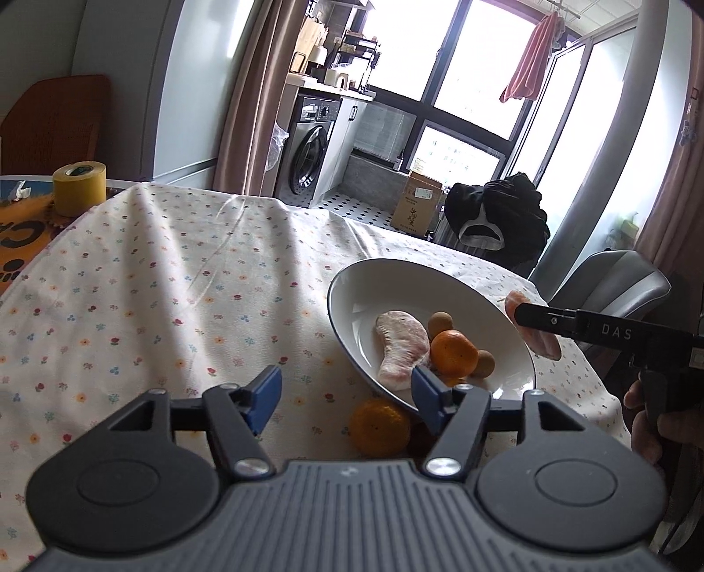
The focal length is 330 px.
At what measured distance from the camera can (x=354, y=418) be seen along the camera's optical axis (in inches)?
7.84

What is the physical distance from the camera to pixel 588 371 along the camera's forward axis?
0.371 metres

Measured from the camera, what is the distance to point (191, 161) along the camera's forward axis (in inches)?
36.29

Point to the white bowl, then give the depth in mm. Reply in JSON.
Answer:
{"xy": [396, 282], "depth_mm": 340}

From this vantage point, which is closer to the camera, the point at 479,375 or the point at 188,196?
the point at 479,375

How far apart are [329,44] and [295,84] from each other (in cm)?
146.1

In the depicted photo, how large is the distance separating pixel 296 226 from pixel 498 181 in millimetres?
1139

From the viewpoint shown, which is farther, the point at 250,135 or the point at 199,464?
the point at 250,135

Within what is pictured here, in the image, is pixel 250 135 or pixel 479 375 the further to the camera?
pixel 250 135

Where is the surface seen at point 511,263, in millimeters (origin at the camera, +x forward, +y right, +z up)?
(1165, 647, 117)

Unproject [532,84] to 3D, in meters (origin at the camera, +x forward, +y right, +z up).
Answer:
(1.459, 1.140, 1.281)

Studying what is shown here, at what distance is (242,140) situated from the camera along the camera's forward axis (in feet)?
3.447

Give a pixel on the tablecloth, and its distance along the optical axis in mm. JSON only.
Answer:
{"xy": [176, 286], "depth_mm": 254}

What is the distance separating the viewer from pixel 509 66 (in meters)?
1.952

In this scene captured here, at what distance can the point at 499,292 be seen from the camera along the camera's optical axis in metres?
0.469

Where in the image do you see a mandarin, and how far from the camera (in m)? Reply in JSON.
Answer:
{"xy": [379, 426], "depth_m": 0.189}

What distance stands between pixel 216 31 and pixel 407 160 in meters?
2.225

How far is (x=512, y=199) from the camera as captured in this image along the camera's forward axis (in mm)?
1104

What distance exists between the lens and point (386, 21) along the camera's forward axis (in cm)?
210.4

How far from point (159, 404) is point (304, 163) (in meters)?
1.887
